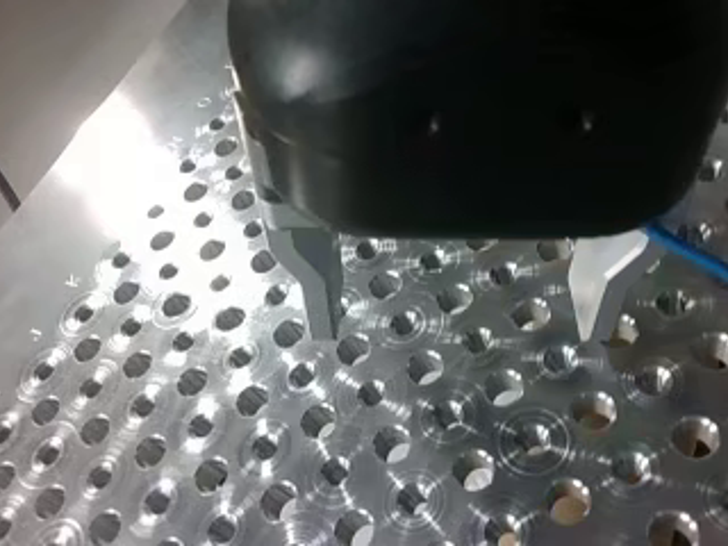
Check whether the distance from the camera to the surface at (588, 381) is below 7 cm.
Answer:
no
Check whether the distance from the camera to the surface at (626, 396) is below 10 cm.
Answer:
no
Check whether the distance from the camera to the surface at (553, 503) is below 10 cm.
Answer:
no
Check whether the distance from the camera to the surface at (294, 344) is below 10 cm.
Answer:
no
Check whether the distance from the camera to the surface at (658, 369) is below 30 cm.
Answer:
yes
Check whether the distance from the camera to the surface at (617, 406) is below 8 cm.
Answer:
no
